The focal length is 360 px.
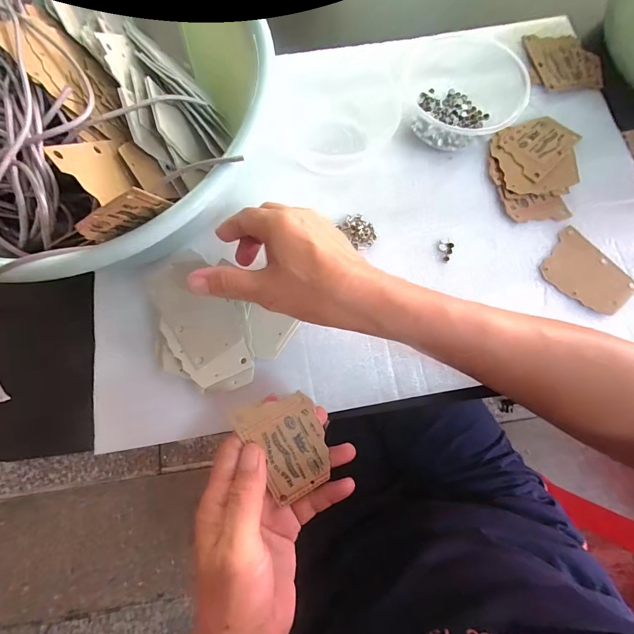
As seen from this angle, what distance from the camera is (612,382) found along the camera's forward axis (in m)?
0.207

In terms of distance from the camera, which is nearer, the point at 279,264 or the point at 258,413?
the point at 279,264

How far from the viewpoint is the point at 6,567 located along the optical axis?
909 mm

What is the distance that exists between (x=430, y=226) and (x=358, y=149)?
105mm

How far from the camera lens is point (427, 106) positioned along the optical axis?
362 millimetres

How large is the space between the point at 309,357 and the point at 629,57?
45.7 centimetres

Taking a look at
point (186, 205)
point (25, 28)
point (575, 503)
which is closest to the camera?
point (186, 205)

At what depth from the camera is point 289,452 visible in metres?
0.255

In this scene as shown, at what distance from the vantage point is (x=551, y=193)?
33.3 centimetres

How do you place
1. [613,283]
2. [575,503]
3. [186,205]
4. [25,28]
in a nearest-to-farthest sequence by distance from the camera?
[186,205]
[25,28]
[613,283]
[575,503]

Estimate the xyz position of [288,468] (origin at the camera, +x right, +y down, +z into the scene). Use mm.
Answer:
(-20, 108, 255)

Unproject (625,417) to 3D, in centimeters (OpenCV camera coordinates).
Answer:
(18.4, 6.0, 21.3)

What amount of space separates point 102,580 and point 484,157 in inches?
48.48

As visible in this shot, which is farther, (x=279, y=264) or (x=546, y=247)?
(x=546, y=247)

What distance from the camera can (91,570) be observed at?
0.918 meters

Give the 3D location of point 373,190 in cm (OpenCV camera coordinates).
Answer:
(5.4, -12.2, 34.3)

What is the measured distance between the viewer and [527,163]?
339 mm

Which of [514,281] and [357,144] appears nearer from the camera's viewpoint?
[514,281]

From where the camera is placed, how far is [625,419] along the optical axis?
213 millimetres

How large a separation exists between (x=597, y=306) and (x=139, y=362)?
39.6 cm

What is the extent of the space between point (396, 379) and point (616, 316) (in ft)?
0.652

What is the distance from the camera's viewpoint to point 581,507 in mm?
815

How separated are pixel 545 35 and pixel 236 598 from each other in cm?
57.5
